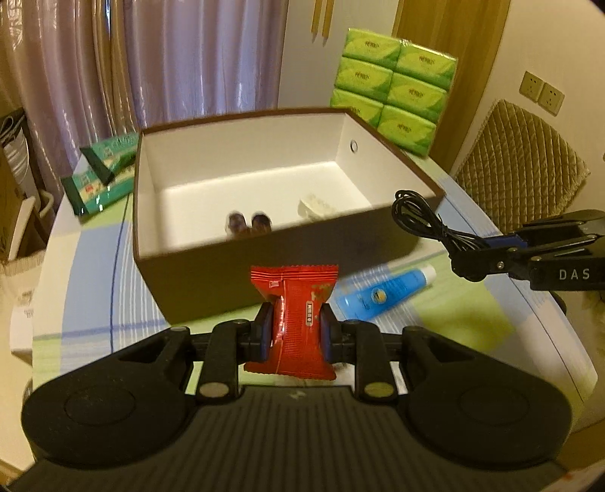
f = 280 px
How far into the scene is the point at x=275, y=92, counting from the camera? 1.372 meters
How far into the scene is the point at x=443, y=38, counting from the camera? 0.579 meters
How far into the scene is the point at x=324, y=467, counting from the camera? 0.038 meters
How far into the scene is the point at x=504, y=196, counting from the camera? 0.777 meters
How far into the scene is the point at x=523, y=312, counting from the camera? 0.341 meters
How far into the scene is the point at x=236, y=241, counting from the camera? 0.223 meters
